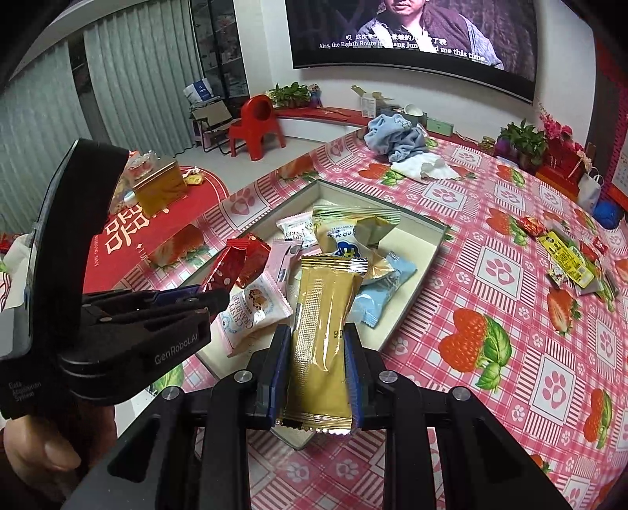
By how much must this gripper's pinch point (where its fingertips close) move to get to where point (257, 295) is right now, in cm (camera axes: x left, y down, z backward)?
(6.0, -1.0, -10.4)

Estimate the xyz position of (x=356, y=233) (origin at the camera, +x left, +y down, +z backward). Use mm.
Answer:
(-40, -35, -238)

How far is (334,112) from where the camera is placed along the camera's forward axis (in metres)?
1.648

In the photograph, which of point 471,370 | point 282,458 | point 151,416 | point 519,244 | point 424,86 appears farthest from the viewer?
point 424,86

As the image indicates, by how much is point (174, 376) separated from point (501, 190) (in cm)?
63.0

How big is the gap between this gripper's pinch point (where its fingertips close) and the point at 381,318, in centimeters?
12.3

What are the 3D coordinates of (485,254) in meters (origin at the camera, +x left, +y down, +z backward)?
(-0.234, -0.020, -0.277)

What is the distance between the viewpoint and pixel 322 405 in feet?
0.309

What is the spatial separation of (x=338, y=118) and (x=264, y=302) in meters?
1.748

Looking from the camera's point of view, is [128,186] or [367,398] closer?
[367,398]

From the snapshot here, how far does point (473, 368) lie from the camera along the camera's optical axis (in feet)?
0.612

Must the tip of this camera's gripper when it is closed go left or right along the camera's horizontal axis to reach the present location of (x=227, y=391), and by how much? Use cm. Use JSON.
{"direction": "left", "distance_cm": 3.1}

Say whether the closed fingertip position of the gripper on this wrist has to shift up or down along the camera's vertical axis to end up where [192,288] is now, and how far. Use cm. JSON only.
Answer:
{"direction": "up", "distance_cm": 2.0}

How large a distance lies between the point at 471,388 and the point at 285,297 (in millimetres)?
210

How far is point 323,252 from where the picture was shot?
25.6cm

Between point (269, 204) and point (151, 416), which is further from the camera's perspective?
point (269, 204)

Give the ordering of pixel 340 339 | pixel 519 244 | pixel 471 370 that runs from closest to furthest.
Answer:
pixel 340 339 → pixel 471 370 → pixel 519 244

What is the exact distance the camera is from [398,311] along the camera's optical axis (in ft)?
0.777

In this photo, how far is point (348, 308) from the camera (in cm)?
12.2

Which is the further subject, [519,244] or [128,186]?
[128,186]

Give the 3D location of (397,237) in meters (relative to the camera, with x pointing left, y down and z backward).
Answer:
(-0.108, -0.041, -0.309)

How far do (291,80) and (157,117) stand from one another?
1.621 meters

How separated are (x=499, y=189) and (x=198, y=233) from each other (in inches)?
22.36

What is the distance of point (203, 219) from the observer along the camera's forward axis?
309mm

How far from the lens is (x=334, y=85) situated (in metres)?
1.596

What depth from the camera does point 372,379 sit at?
7.7cm

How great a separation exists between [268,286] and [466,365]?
21.6cm
